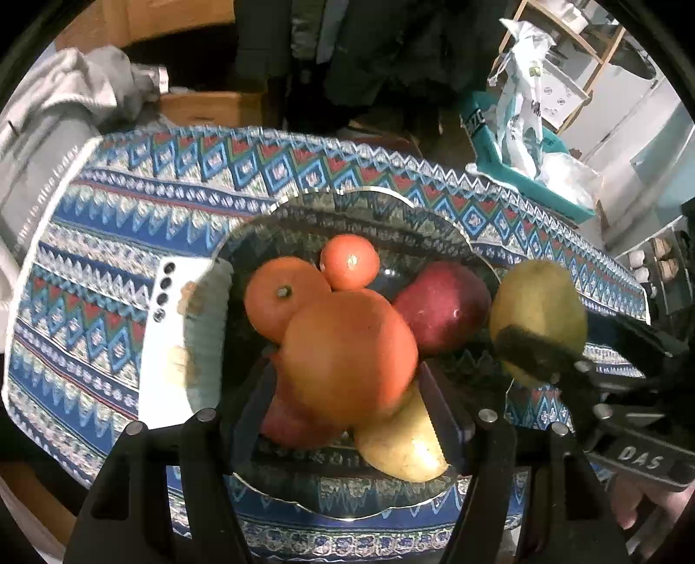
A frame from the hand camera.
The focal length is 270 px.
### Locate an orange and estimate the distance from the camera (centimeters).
x=348, y=355, 9.7 cm

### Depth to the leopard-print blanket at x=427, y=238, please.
not in view

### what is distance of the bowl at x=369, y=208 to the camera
21.3 cm

